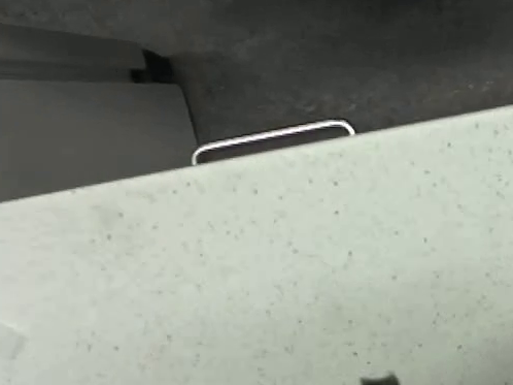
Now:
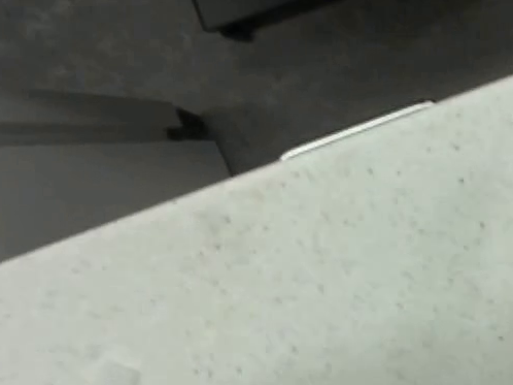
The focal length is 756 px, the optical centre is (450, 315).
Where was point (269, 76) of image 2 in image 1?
[244, 31]
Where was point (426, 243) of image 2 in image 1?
[299, 261]
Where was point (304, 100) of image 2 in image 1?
[275, 60]
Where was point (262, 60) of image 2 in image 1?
[239, 13]
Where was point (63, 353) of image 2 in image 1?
out of view
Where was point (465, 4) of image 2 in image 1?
out of view
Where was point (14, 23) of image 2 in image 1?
out of view
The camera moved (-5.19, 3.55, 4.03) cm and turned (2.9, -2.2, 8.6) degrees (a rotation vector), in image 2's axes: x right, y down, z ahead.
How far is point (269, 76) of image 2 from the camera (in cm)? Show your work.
Same point in image 1: (244, 31)
Lens distortion: small
Without the rotation = (244, 31) rotated by (-2.9, 2.2, -8.6) degrees = (242, 107)
Parallax in y = 107 − 76 = 31 px
Pixels from centre = 107 − 315 = -208 px
Depth = (focal length × move down − pixels from centre × move ahead) / parallax = (756 × 3.55 − (-208) × 4.03) / 31 = (2683.8 − (-838.24)) / 31 = 3522.04 / 31 = 113.6 cm
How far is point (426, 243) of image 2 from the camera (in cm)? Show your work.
Same point in image 1: (299, 261)
Lens distortion: small
Without the rotation = (299, 261) rotated by (-2.9, 2.2, -8.6) degrees = (326, 320)
Parallax in x = 326 − 426 = -100 px
Pixels from centre = 326 − 450 = -124 px
Depth = (focal length × move right − pixels from centre × move ahead) / parallax = (756 × (-5.19) − (-124) × 4.03) / (-100) = (-3923.64 − (-499.72)) / (-100) = -3423.92 / (-100) = 34.2 cm
